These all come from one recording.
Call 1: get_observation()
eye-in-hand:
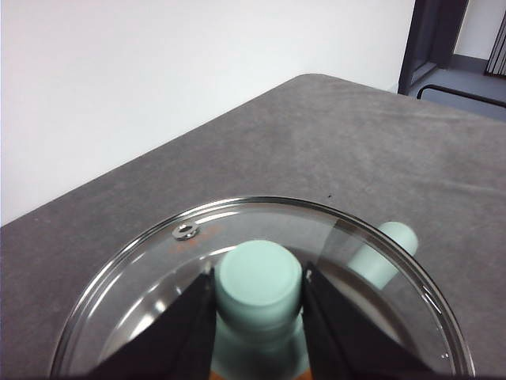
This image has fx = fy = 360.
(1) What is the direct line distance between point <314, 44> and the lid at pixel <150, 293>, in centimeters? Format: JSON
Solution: {"answer_cm": 76.5}
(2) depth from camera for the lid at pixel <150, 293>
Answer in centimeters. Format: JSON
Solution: {"answer_cm": 17.9}
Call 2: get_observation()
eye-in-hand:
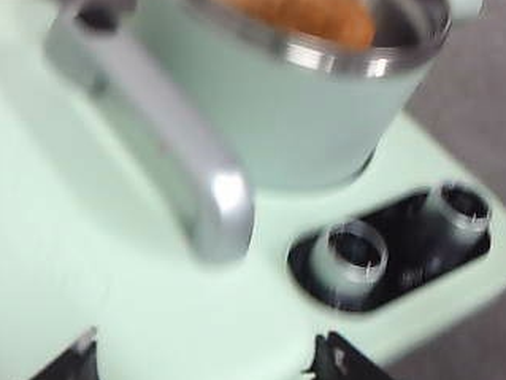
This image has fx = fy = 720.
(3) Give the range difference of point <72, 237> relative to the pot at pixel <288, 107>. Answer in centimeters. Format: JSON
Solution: {"answer_cm": -5.6}
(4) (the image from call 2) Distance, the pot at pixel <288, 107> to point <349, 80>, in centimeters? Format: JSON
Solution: {"answer_cm": 3.0}
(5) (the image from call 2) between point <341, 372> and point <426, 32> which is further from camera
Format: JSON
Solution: {"answer": "point <426, 32>"}
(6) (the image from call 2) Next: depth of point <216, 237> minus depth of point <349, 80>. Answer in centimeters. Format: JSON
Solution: {"answer_cm": -5.0}
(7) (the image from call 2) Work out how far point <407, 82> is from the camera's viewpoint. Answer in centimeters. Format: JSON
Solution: {"answer_cm": 35.0}
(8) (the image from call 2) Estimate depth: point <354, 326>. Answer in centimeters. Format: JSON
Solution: {"answer_cm": 32.6}
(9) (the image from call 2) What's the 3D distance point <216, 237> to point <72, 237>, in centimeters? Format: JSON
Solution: {"answer_cm": 5.6}
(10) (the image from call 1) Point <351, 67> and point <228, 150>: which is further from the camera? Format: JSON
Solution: {"answer": "point <351, 67>"}
